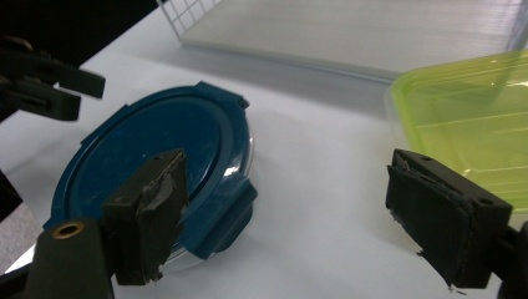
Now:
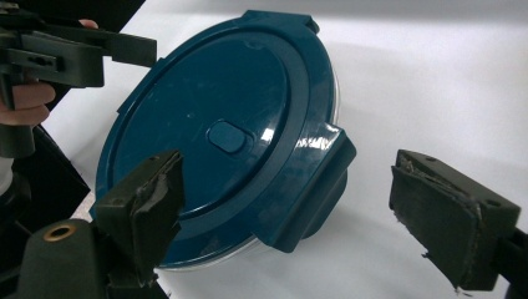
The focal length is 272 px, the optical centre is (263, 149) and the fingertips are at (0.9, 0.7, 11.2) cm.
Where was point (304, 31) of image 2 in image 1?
[236, 106]
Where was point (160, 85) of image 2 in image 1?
[122, 126]
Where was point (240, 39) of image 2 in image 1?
[190, 102]
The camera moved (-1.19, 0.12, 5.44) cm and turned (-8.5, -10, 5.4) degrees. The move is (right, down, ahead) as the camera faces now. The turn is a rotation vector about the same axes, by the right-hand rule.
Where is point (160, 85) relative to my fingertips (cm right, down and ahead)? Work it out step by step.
Same point in image 1: (122, 126)
Lens distortion: small, but there's too little parallax to triangulate reliably
Estimated depth ≈ 17.5 cm
Right of the camera = (x - centre x) · depth / focal length = (160 - 263) · 17.5 / 272 = -6.6 cm
Down from the camera = (y - centre y) · depth / focal length = (85 - 149) · 17.5 / 272 = -4.1 cm
Offset = (right, down, depth) - fingertips = (-6.6, -4.1, 17.5) - (0.9, 0.7, 11.2) = (-7.5, -4.8, 6.3) cm
Would closing now pinch that exact spot? no
